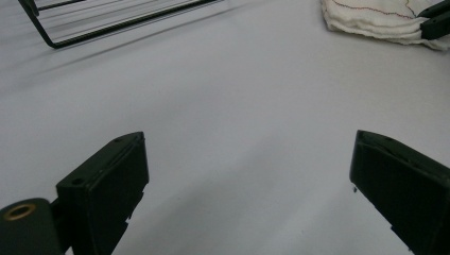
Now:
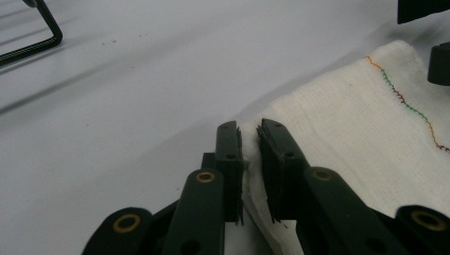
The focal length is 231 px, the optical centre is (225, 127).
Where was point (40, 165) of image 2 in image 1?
[237, 29]
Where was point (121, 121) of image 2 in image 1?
[262, 20]
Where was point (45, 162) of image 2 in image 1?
[238, 29]
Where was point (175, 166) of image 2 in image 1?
[290, 33]
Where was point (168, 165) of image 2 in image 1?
[286, 33]
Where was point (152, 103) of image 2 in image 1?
[272, 16]
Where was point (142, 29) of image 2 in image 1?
out of view
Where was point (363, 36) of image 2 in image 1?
out of view
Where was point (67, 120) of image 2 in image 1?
[240, 18]
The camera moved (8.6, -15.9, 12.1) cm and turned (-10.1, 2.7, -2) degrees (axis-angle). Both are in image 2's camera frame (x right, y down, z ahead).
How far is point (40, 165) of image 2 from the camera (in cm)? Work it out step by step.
In image 1: (237, 29)
Lens distortion: small
Without the rotation = (237, 29) rotated by (10.1, -2.7, 2) degrees = (231, -23)
Shift in x = 231 - 40 = 191 px
Pixels from centre = 231 - 225 = 6 px
Depth = (focal length · move right - pixels from centre · move ahead) / shift = (231 · 8.6 - 6 · 12.1) / 191 = (1986.6 - 72.6) / 191 = 1914 / 191 = 10.0 cm
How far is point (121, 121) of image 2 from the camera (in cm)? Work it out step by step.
In image 1: (262, 20)
Lens distortion: small
Without the rotation = (262, 20) rotated by (10.1, -2.7, 2) degrees = (259, -32)
Shift in y = -32 - 121 = -153 px
Pixels from centre = -32 - 127 = -159 px
Depth = (focal length · move down - pixels from centre · move ahead) / shift = (231 · (-15.9) - (-159) · 12.1) / (-153) = (-3672.9 - (-1923.9)) / (-153) = -1749 / (-153) = 11.4 cm
